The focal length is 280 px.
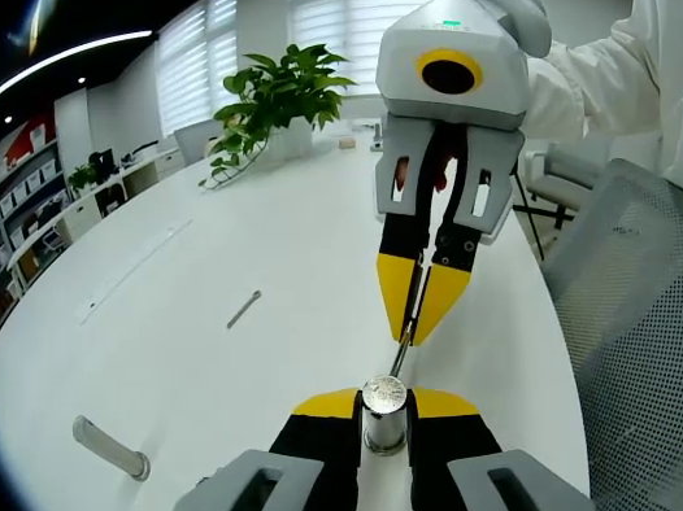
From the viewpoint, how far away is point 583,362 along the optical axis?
0.16 m

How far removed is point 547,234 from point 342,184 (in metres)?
1.84

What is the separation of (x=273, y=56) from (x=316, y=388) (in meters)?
2.85

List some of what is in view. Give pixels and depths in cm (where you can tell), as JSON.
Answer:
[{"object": "mesh chair", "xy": [674, 343]}, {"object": "metal pin", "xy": [387, 414], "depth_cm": 10.2}]

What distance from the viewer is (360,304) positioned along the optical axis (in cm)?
24.8

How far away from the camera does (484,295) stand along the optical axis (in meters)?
0.23

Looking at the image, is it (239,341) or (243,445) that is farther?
(239,341)

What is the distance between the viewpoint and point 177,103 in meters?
2.75

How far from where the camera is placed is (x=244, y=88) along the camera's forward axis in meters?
0.69

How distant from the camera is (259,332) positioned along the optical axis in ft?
0.76

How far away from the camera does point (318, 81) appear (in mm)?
629

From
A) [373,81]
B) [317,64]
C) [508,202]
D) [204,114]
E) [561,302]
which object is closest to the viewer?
[508,202]

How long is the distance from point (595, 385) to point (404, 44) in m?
0.28

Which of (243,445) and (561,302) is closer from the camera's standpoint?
(243,445)

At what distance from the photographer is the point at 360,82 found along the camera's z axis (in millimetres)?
2008

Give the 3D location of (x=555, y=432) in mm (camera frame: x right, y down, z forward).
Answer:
(137, 118, 112)

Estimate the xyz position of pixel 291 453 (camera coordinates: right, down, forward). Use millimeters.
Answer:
(-16, 54, 62)

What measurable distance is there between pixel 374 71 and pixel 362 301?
231.2 cm
